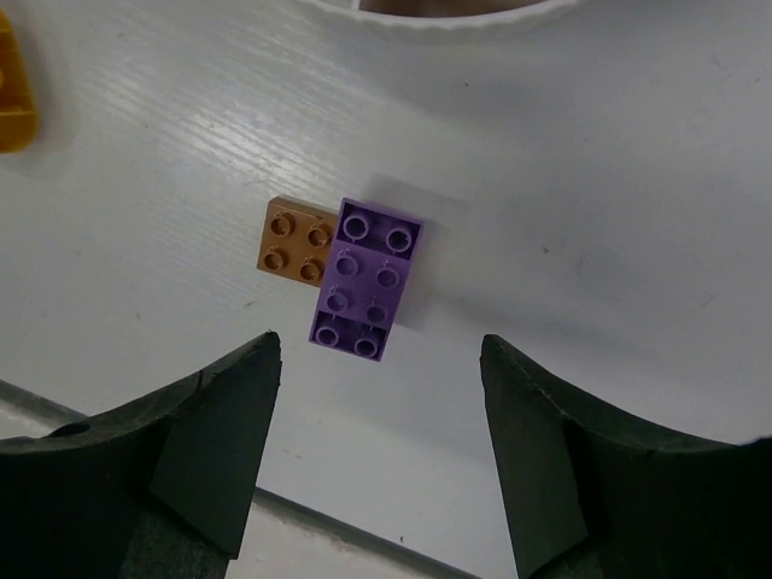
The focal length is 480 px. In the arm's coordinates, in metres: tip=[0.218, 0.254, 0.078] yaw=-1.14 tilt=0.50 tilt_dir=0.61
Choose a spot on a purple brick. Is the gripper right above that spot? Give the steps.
Purple brick: pixel (376, 240)
Where the gripper would land: (393, 297)
Error right in the picture ≈ -0.007 m
Error up in the picture ≈ 0.022 m
Picture right, in the arm's axes = (cos(yaw), sin(yaw)) = (cos(-1.14), sin(-1.14)) = (0.418, -0.909)
Picture up, in the arm's axes = (-sin(yaw), cos(yaw)) = (0.909, 0.418)
Move = error right × picture right + error up × picture up = -0.007 × (0.418, -0.909) + 0.022 × (0.909, 0.418) = (0.017, 0.016) m
New position = tip + move = (0.218, 0.254) + (0.017, 0.016) = (0.235, 0.270) m
Distance to move = √(0.017² + 0.016²) = 0.023 m
Lined up (within 0.02 m)? 0.023 ≥ 0.02, so no
